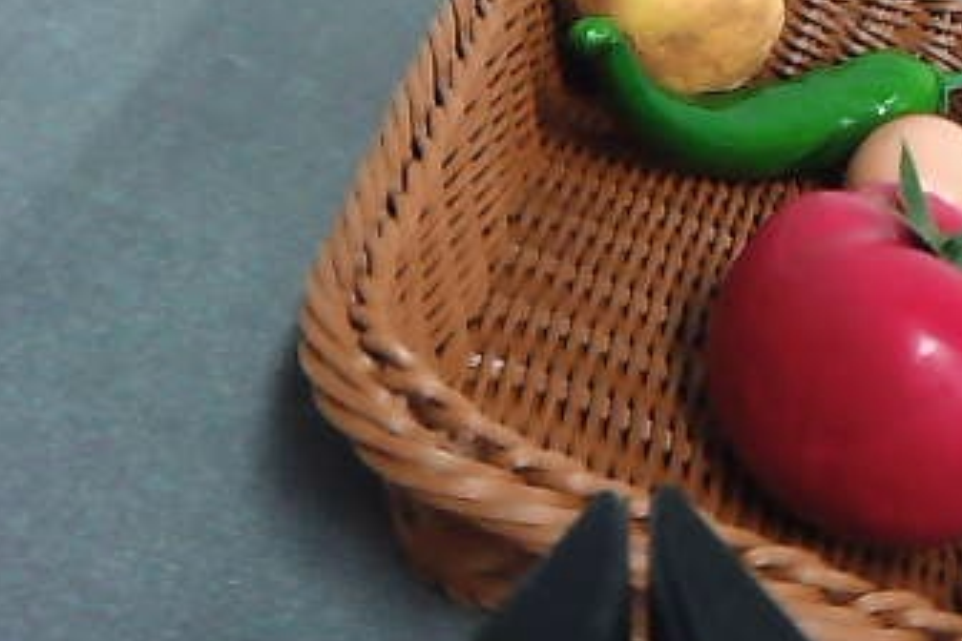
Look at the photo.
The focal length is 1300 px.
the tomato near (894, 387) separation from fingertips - 138 mm.
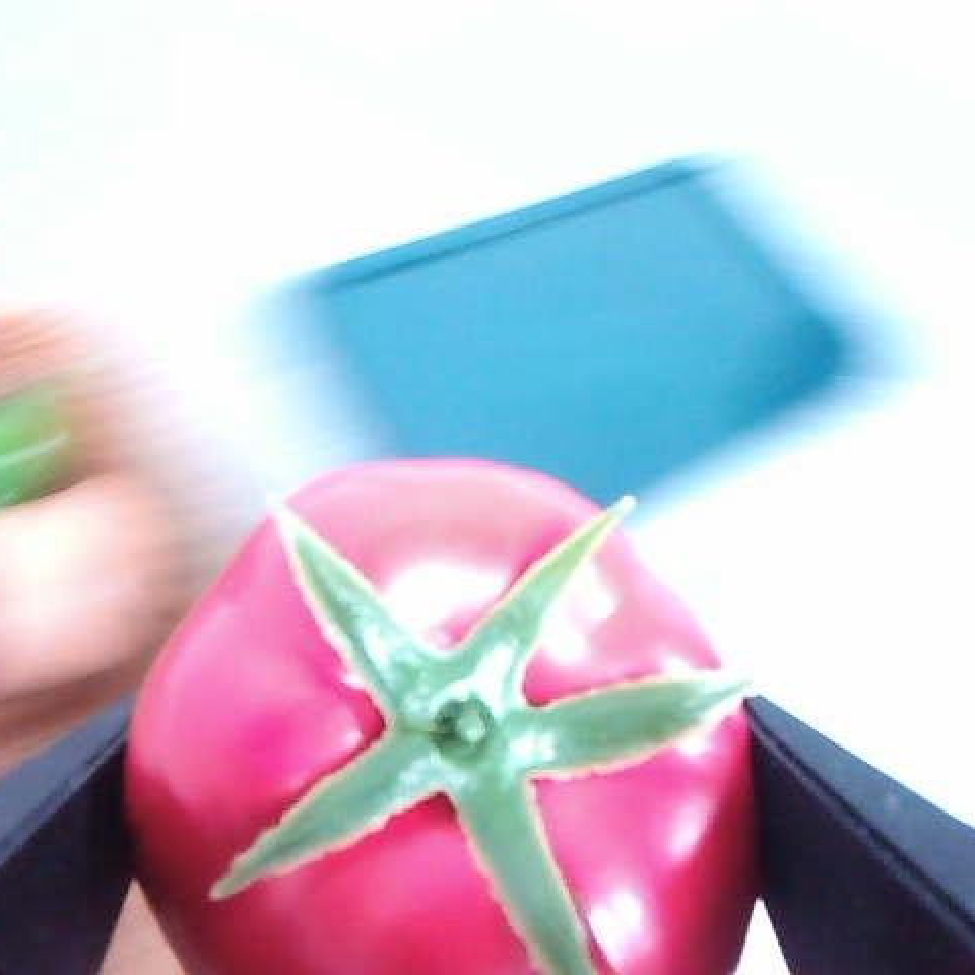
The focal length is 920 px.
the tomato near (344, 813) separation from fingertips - 42 mm.
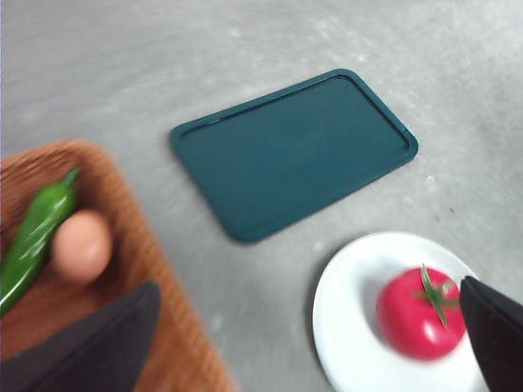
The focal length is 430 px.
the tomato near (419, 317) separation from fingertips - 259 mm.
